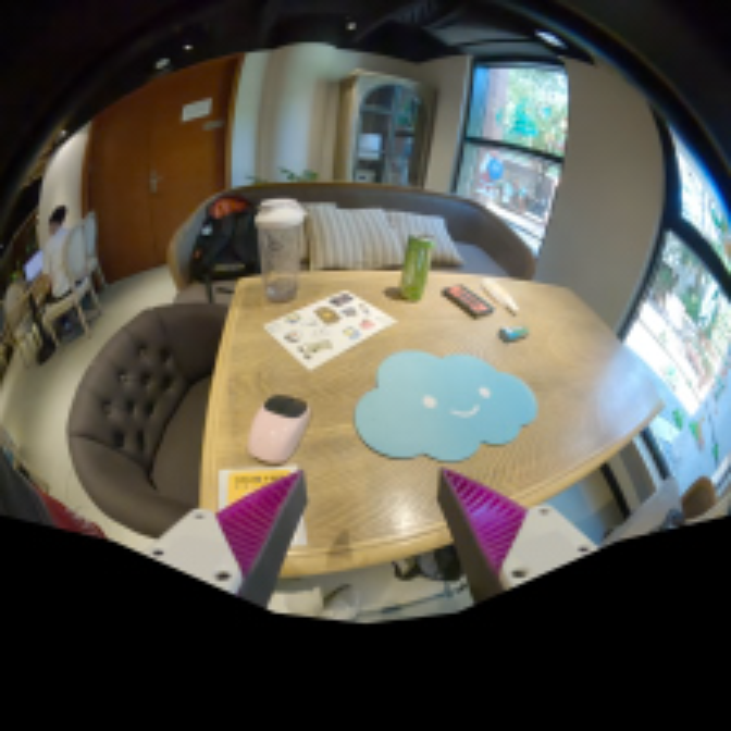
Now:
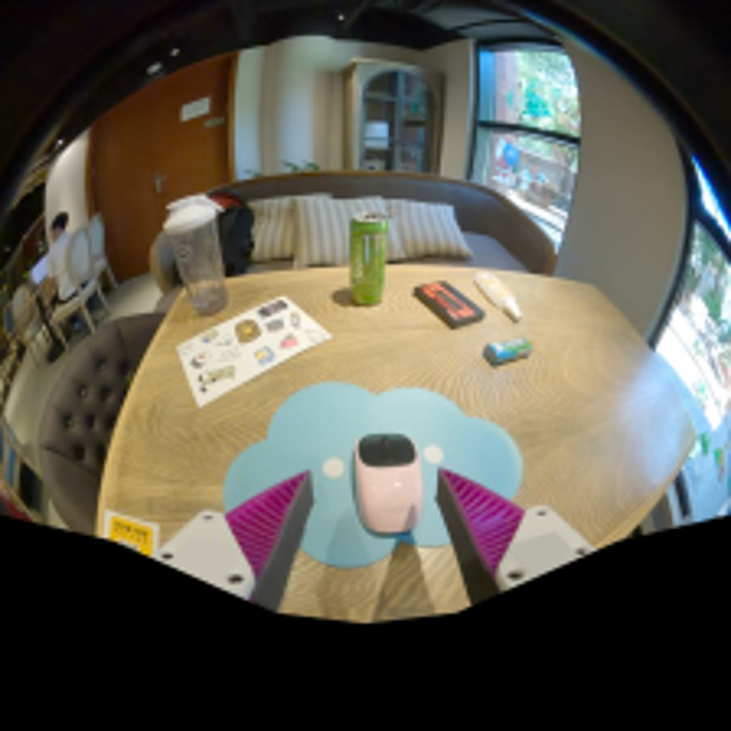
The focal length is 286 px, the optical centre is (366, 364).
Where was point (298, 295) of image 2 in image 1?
[357, 290]
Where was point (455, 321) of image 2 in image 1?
[476, 313]
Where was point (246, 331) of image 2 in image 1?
[326, 315]
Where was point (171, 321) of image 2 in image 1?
[242, 306]
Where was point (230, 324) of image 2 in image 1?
[308, 310]
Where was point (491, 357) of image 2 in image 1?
[504, 336]
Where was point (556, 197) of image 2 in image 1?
[535, 209]
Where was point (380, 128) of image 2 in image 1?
[373, 140]
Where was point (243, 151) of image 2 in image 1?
[239, 156]
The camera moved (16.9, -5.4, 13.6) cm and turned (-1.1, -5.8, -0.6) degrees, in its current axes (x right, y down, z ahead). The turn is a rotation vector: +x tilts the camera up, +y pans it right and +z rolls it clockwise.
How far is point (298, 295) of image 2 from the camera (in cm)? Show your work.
In image 1: (357, 290)
Lens distortion: small
With the camera's turn undone = (357, 290) rotated by (1.1, 5.8, 0.6) degrees = (387, 284)
Parallax in x = 387 − 298 = 89 px
Pixels from centre = 387 − 366 = 21 px
Depth = (focal length × move right − pixels from centre × move ahead) / parallax = (286 × 16.9 − 21 × 13.6) / 89 = (4833.4 − 285.6) / 89 = 4547.8 / 89 = 51.1 cm
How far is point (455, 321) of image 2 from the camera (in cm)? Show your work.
In image 1: (476, 313)
Lens distortion: too large to triangulate
Depth by eye ≈ 44.2 cm
